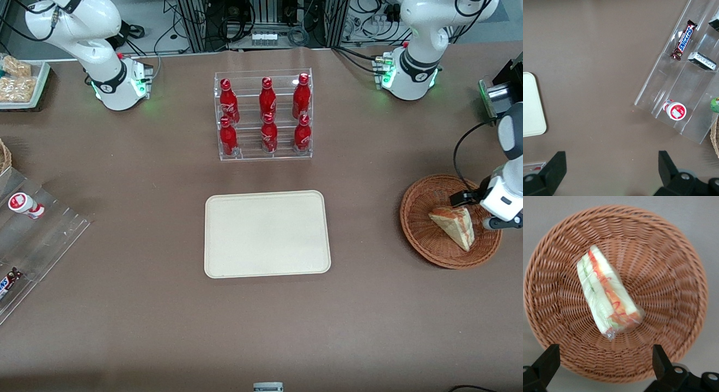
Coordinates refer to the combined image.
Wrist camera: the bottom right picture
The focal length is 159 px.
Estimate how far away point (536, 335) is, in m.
0.268
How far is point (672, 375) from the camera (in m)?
0.099
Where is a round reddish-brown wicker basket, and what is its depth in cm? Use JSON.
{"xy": [667, 257], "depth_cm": 26.0}
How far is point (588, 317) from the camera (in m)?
0.301
